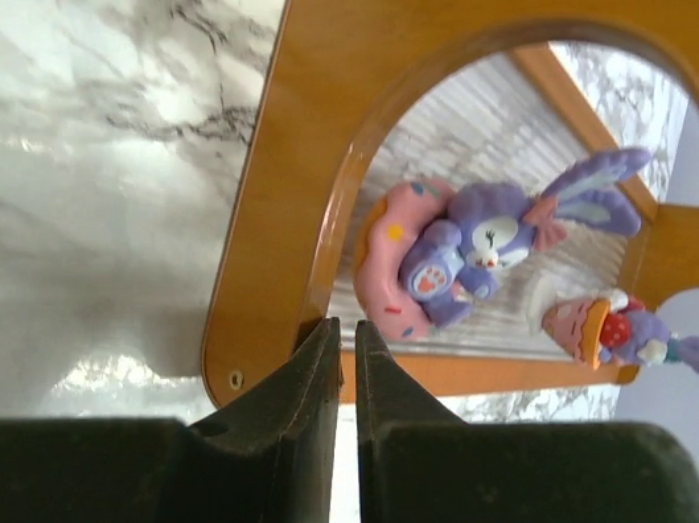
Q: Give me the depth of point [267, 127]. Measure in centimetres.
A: ~16.6 cm.
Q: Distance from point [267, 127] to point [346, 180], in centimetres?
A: ~3.8 cm.
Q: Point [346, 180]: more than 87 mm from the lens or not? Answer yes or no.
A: Yes.
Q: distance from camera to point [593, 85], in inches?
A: ~15.5 in.
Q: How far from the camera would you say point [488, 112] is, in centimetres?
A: ~27.7 cm.
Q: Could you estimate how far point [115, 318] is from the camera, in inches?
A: ~5.8 in.
